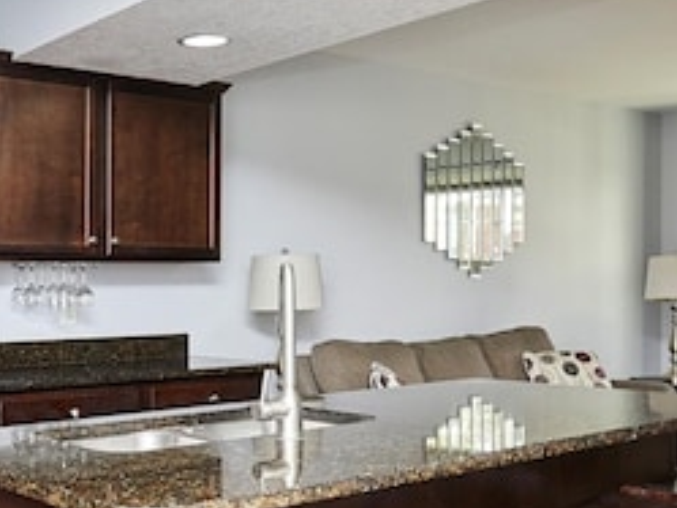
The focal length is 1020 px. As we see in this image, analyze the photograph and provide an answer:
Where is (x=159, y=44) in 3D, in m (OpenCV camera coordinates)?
(-0.63, -0.73, 3.58)

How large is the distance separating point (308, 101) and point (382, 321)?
128cm

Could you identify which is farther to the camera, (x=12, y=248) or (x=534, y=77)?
(x=534, y=77)

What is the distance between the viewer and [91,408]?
3672 mm

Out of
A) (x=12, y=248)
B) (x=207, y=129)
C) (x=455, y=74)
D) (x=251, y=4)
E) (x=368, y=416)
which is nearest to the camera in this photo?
(x=368, y=416)

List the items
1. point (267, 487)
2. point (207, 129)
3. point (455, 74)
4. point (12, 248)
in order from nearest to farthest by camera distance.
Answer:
point (267, 487) < point (12, 248) < point (207, 129) < point (455, 74)

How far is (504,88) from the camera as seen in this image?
6.54 m

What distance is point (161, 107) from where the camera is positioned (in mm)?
4205

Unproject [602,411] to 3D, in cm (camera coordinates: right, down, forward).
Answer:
(67, 41, 272)

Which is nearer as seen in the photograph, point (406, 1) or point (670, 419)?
point (670, 419)

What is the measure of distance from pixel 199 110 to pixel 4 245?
108 centimetres

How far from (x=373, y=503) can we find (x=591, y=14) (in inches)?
134

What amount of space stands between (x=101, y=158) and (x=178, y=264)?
0.82 metres

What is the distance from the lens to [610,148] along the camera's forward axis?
737 cm

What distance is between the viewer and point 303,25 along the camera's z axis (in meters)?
3.41

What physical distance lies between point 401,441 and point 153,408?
6.28 feet

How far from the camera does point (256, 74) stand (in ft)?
16.5

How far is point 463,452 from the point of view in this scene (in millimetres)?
2016

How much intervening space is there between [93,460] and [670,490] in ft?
4.76

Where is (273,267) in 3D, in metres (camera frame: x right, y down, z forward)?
(-0.30, 0.06, 4.66)

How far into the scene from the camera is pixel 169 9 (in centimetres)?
317

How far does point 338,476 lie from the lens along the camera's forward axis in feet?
5.74

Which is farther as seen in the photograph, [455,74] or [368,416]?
[455,74]
